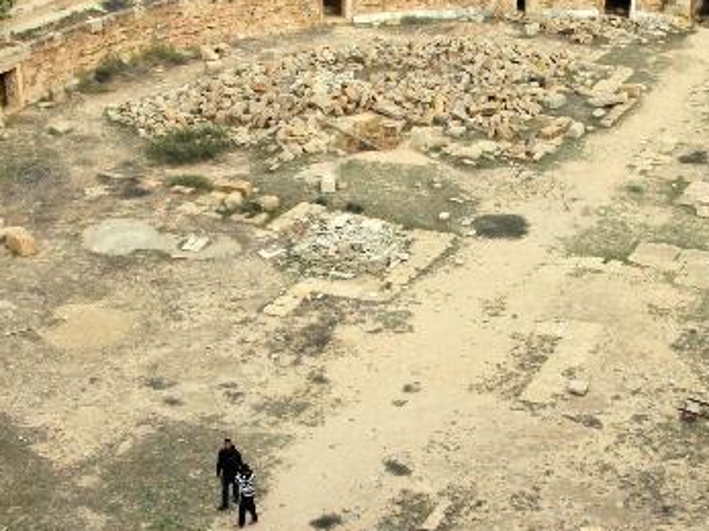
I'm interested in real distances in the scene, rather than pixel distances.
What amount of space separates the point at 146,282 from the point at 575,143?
719cm

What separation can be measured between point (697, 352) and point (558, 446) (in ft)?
7.93

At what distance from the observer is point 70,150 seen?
2012cm

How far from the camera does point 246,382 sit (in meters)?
14.2

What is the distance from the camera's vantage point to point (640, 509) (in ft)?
38.8

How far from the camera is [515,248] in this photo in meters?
16.9

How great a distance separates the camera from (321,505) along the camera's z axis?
12.2 metres

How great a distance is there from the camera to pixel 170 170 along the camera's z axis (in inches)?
760

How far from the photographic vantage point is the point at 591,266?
16.3m

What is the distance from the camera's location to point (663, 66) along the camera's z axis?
2338 centimetres

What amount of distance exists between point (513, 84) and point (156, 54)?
6253 millimetres

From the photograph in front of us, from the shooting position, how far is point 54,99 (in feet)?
71.9

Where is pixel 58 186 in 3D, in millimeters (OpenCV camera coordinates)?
(-3964, -1066, 18930)

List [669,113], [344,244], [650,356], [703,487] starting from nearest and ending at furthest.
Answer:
[703,487] < [650,356] < [344,244] < [669,113]

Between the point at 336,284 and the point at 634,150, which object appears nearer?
the point at 336,284

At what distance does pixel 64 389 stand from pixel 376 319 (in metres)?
3.44

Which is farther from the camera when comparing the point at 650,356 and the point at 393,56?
the point at 393,56

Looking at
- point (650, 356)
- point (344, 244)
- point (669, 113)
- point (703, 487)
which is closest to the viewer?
point (703, 487)

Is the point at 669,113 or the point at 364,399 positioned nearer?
the point at 364,399

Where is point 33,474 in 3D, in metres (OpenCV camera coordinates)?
(-2.89, 1.91, 12.77)

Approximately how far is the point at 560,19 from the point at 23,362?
47.5ft

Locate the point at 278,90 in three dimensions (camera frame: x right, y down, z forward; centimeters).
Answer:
(-115, -274, 2142)

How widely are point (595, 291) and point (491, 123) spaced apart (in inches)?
209
